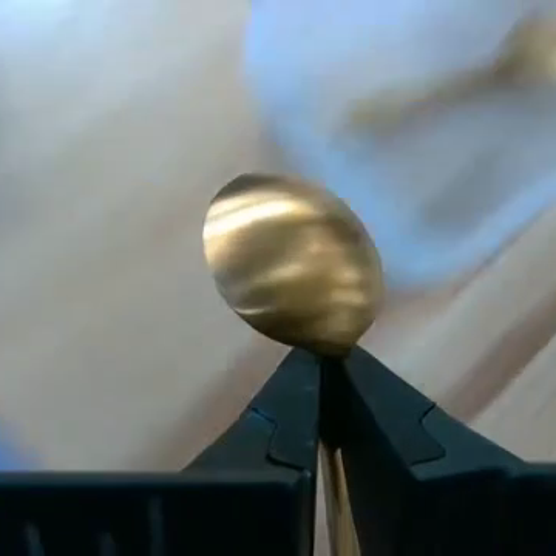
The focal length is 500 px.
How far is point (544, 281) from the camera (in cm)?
23.6
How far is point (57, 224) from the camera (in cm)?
21.7
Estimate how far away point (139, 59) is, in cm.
24.5
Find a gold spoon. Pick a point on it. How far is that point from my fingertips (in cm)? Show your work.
Where the fingertips would meet: at (326, 369), depth ≈ 11.0 cm
Gold spoon: at (292, 263), depth ≈ 8.8 cm
Forward = object depth - fingertip depth = 8.8 - 11.0 = -2.2 cm
Right of the fingertips ≈ -0.8 cm
Down from the fingertips ≈ -2.2 cm
Straight-line distance = √(forward² + right² + down²) = √((-2.2)² + (-0.8)² + (-2.2)²) = 3.2 cm
